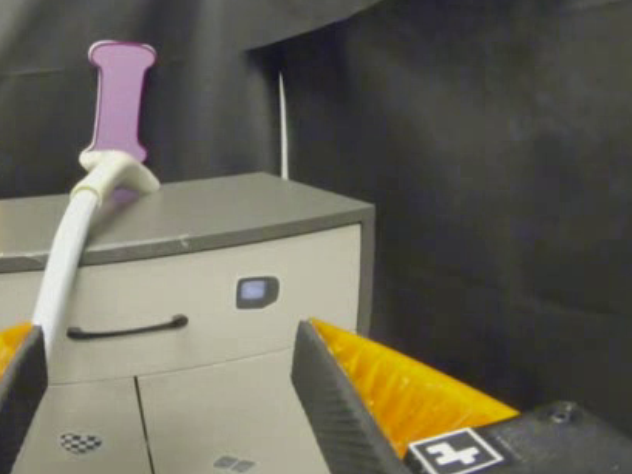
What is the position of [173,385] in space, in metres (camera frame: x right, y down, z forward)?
(-0.129, 0.174, 0.464)

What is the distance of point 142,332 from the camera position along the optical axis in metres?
0.424

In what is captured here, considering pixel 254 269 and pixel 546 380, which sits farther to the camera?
pixel 546 380

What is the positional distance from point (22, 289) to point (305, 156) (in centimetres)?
69.7

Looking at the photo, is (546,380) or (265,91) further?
(265,91)

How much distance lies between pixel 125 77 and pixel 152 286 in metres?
0.686

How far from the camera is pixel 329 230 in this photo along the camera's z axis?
0.482m

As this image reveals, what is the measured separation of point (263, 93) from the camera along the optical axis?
100.1cm

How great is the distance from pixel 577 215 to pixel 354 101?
0.444 m

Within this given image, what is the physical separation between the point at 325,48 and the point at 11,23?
1.954 ft

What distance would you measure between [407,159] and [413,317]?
27.5cm

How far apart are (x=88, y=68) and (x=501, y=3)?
769 mm

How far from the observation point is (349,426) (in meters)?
0.111

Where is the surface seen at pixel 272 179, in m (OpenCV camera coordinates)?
(-0.060, -0.091, 0.690)

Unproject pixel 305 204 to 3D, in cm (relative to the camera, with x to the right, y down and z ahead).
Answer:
(-1.1, -3.9, 53.0)

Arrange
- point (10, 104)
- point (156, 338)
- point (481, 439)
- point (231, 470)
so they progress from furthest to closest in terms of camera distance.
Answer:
point (10, 104) → point (231, 470) → point (156, 338) → point (481, 439)

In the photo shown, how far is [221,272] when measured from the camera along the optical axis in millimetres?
445

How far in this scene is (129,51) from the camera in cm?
89.1

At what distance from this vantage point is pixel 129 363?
0.435m

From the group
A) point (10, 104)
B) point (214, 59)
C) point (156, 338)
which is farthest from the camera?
point (214, 59)

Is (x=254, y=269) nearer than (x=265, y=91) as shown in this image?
Yes

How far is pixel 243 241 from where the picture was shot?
44.3 cm

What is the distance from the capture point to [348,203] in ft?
1.697
